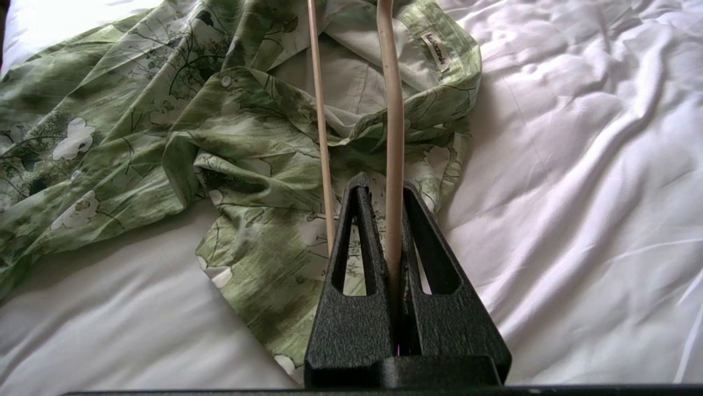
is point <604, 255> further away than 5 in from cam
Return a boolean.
true

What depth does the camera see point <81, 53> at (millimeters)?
396 mm

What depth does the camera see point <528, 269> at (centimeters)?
28.5 cm

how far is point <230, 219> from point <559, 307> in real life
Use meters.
0.272 m

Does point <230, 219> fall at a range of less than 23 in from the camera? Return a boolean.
true

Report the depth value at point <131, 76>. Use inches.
15.4 in

